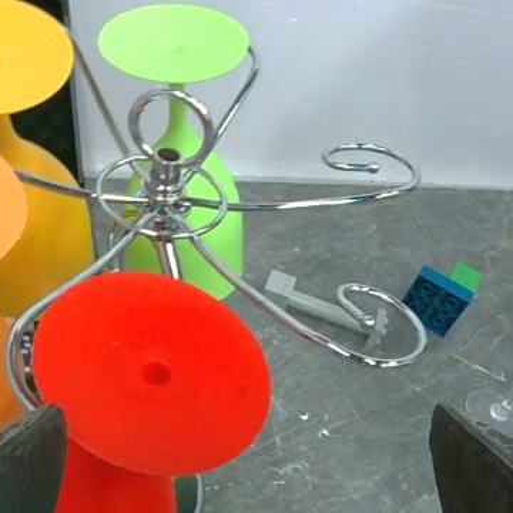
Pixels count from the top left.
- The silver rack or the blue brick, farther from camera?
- the blue brick
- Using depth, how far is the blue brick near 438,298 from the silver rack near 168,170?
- about 0.491 m
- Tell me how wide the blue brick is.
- about 0.062 m
